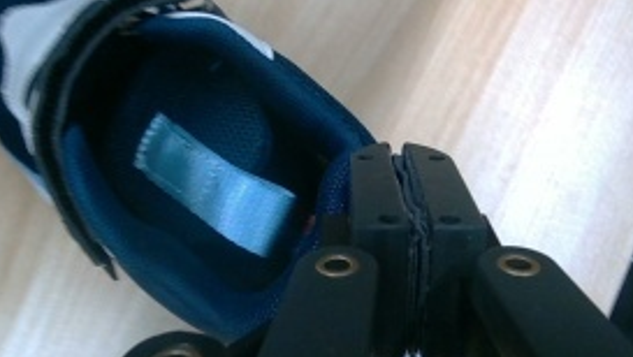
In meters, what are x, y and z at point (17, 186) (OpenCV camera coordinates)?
(-0.130, 0.004, 0.231)

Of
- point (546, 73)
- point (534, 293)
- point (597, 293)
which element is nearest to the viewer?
point (534, 293)

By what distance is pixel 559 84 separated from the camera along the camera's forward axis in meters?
0.211

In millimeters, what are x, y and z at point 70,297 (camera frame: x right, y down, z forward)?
(-102, 50, 216)

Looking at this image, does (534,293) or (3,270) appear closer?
(534,293)

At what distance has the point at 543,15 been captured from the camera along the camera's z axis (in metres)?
0.219

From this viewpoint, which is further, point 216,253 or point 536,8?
point 536,8

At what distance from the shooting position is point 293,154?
169 millimetres

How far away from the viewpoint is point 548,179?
0.663 ft

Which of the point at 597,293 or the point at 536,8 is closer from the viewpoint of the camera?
the point at 597,293

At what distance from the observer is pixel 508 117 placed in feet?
0.690

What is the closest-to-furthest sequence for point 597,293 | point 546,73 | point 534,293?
point 534,293 < point 597,293 < point 546,73

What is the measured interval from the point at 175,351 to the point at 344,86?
6.79 inches

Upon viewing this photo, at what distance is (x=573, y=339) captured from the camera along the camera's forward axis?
59mm

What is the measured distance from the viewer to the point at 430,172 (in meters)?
0.112

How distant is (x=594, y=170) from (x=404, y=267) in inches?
6.04

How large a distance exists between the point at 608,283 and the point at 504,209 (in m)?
0.050

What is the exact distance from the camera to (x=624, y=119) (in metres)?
0.204

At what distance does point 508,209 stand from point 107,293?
17.0cm

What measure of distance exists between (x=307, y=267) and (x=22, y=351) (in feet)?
0.619

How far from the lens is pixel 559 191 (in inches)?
7.89

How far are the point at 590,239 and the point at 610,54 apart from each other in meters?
0.083

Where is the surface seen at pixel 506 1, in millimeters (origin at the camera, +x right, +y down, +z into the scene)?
(86, -80, 223)
